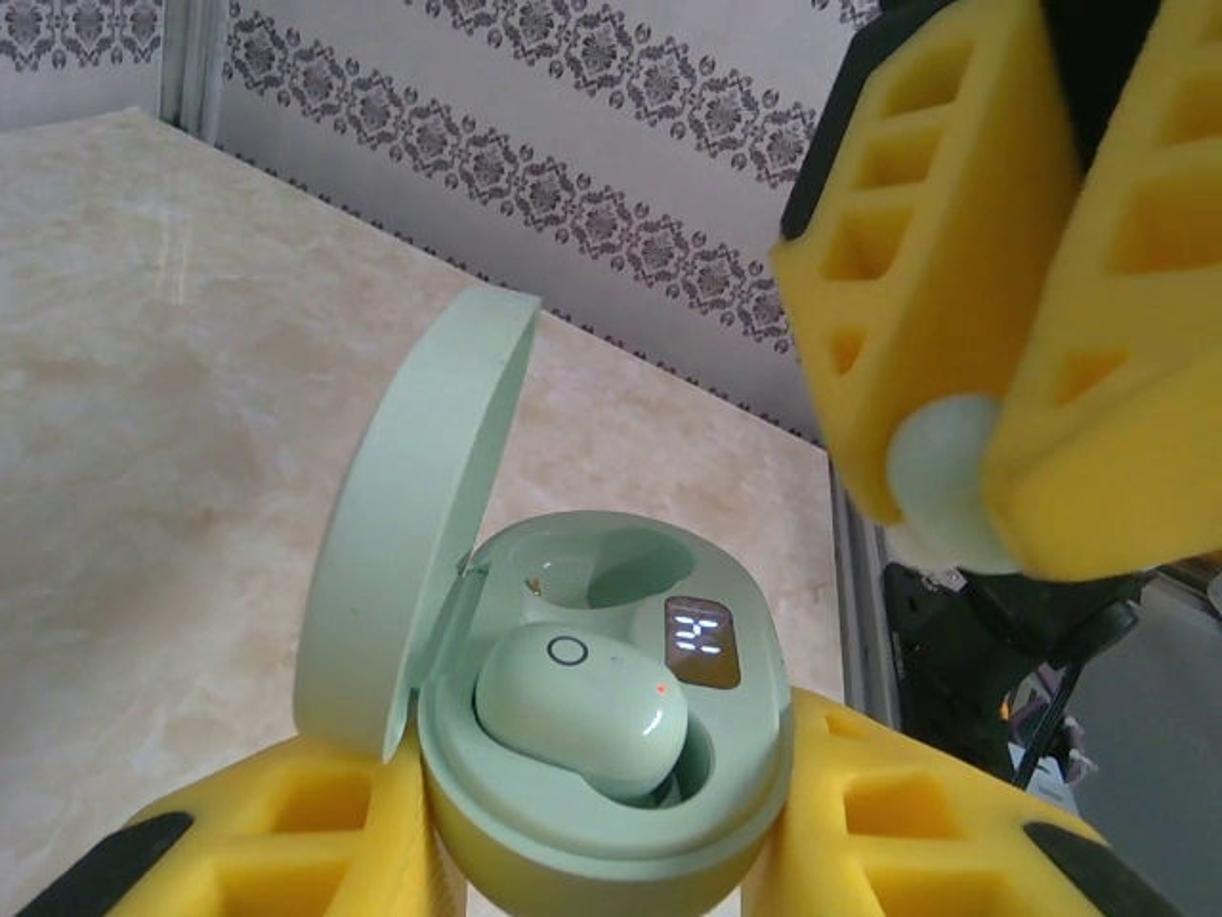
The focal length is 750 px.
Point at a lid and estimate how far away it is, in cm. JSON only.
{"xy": [422, 472], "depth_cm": 6.7}
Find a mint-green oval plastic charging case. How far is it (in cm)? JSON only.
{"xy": [409, 610], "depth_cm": 6.5}
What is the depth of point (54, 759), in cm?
26.3
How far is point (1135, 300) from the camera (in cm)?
6.3
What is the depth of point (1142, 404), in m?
0.060
